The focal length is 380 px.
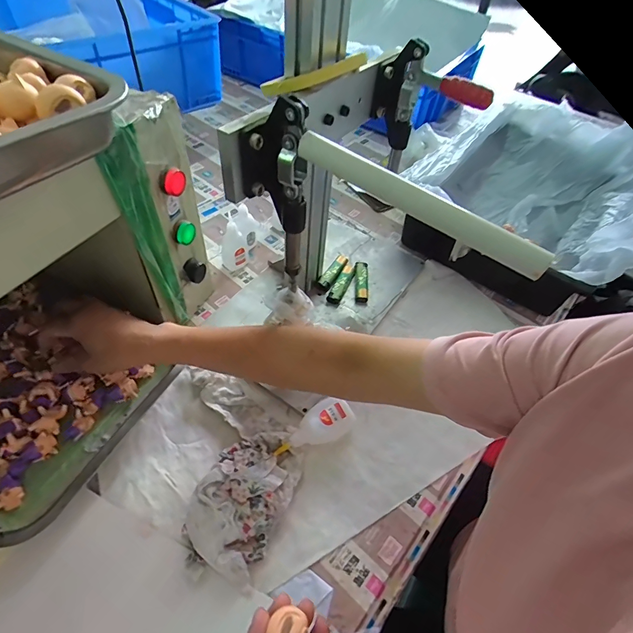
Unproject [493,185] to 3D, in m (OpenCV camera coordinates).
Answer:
(0.358, -0.265, 0.765)

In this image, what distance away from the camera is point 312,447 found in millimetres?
439

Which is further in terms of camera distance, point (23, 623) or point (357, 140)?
point (357, 140)

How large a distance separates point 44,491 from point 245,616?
0.233 m

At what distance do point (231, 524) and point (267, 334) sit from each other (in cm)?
18.7

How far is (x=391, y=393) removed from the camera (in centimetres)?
34.3

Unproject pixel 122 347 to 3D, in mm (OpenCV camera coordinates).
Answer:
(-204, 32, 396)

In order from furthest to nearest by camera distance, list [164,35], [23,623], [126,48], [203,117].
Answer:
1. [203,117]
2. [164,35]
3. [126,48]
4. [23,623]

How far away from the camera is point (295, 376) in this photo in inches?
15.28

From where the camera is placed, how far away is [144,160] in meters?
0.366

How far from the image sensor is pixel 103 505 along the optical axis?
0.385 metres

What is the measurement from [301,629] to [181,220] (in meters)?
0.406

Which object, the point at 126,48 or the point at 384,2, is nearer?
the point at 126,48

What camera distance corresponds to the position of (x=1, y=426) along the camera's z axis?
38.5cm

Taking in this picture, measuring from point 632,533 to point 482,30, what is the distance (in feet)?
3.729

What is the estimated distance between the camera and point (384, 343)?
1.178ft

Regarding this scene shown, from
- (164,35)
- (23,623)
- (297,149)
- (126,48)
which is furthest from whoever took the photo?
(164,35)

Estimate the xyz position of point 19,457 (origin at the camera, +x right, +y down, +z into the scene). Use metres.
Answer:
(-0.304, 0.144, 0.386)

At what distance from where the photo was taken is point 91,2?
767 mm

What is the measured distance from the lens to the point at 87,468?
0.376 metres

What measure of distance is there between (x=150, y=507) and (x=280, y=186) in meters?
0.345

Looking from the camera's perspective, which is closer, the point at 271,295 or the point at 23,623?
the point at 23,623

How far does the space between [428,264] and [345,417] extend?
1.066 feet
